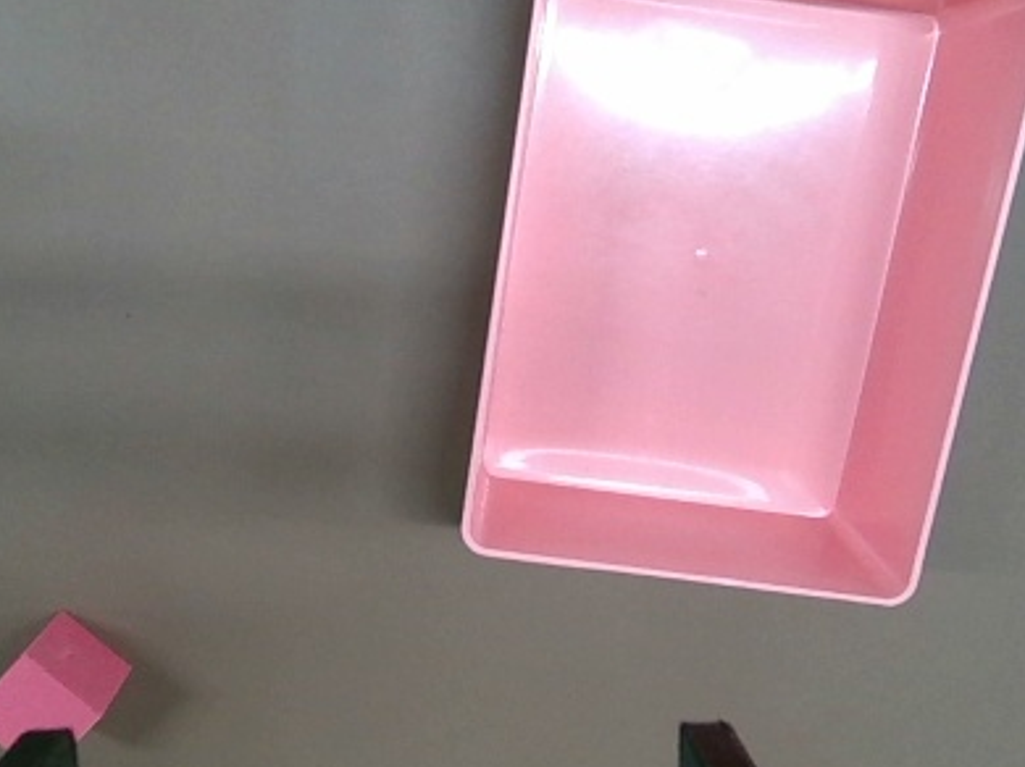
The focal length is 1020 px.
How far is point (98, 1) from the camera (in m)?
0.575
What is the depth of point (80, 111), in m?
0.590
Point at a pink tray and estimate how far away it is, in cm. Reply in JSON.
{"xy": [771, 127], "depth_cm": 57.9}
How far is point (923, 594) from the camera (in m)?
0.642
